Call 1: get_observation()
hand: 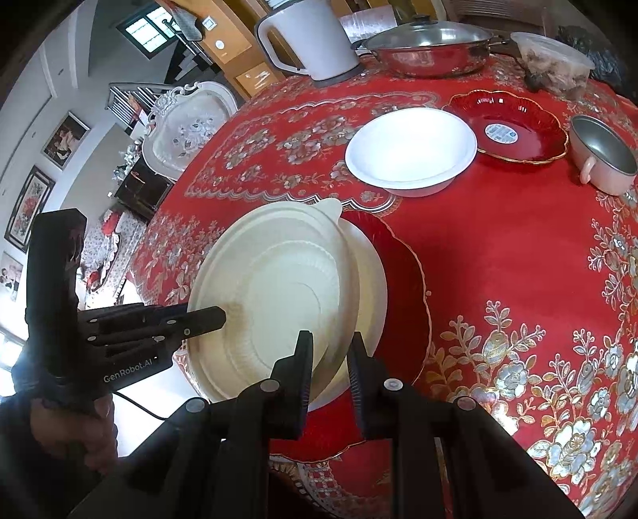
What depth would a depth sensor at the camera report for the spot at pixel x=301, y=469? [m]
0.165
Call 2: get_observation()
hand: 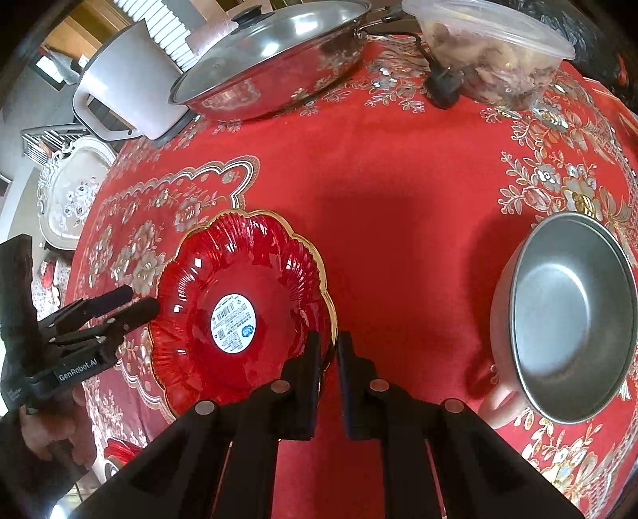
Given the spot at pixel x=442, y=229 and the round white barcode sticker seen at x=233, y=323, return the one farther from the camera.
round white barcode sticker seen at x=233, y=323
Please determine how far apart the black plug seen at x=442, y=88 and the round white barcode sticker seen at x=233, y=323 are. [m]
0.261
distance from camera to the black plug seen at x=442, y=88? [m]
0.148
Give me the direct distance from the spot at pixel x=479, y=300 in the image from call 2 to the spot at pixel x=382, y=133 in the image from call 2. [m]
0.149
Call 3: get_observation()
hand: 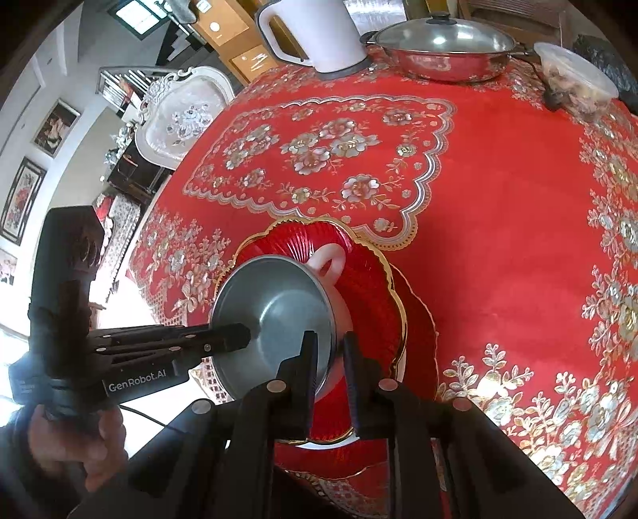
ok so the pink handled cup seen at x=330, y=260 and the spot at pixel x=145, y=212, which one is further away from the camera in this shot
spot at pixel x=145, y=212
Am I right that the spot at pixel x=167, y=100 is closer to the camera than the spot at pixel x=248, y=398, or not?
no
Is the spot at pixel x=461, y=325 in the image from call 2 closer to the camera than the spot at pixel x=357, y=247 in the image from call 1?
yes
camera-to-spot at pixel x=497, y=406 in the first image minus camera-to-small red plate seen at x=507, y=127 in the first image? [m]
-0.079
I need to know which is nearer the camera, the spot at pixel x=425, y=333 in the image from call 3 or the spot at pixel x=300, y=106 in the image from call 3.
spot at pixel x=425, y=333 in the image from call 3
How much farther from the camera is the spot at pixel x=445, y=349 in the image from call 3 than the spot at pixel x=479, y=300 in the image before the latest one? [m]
0.069
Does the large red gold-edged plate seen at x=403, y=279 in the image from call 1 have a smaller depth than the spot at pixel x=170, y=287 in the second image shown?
yes
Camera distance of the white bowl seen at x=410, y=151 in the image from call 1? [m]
0.244
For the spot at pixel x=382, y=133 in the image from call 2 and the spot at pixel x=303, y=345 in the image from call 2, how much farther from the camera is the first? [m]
0.029
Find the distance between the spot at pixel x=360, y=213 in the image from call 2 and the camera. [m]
0.163
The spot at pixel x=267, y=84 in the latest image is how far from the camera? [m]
0.580
